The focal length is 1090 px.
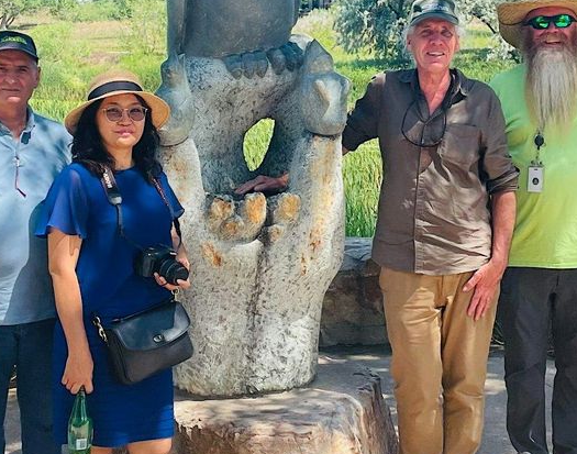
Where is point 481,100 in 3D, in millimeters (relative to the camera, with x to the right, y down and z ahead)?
(688, -450, 3835)

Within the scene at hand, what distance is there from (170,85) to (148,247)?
0.90 meters

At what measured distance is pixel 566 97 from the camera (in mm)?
3963

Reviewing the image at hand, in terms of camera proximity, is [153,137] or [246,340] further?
[246,340]

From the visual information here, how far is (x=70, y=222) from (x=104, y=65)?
2871cm

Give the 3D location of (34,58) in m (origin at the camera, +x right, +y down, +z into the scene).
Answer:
(-0.85, -0.57, 3.65)

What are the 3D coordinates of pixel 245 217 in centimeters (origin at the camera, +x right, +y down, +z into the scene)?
(-16, -4, 400)

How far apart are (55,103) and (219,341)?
43.6ft

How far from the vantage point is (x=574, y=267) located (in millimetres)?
4005

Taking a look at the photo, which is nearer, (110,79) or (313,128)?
(110,79)

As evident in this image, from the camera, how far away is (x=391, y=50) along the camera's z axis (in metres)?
30.1

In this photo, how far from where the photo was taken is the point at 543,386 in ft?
13.5

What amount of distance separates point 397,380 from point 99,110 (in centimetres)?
148

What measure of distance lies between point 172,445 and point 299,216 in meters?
0.97

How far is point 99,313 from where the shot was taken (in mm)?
3298

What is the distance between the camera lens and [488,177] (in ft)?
12.7

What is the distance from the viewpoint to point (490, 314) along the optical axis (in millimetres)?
3944

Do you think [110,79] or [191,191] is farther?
[191,191]

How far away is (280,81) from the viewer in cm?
424

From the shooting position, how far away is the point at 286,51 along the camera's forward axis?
425 cm

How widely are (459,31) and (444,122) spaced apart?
358 mm
